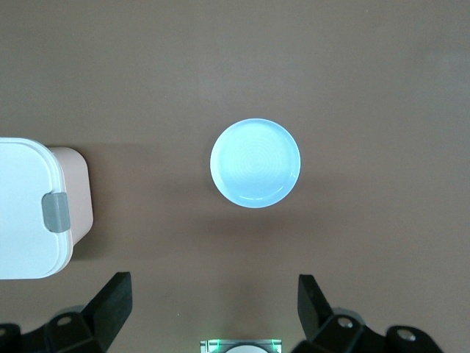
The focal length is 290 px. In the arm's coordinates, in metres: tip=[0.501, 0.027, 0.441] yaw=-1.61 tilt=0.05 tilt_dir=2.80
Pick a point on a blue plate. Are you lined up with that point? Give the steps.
Blue plate: at (255, 157)
Spot straight below the gripper: (232, 171)
Error right in the image ≈ 0.047 m
Error up in the image ≈ 0.029 m
Image right, in the arm's axes = (cos(yaw), sin(yaw)) = (cos(-1.61), sin(-1.61)) = (-0.039, -0.999)
Image up, in the arm's axes = (-sin(yaw), cos(yaw)) = (0.999, -0.039)
Move = error right · image right + error up · image up = 0.047 · (-0.039, -0.999) + 0.029 · (0.999, -0.039) = (0.027, -0.048) m
Goal = tip + move = (0.501, 0.027) + (0.027, -0.048) = (0.528, -0.021) m
Length of the move = √(0.027² + (-0.048)²) = 0.055 m
Lined up (within 0.02 m)? 0.055 ≥ 0.02, so no
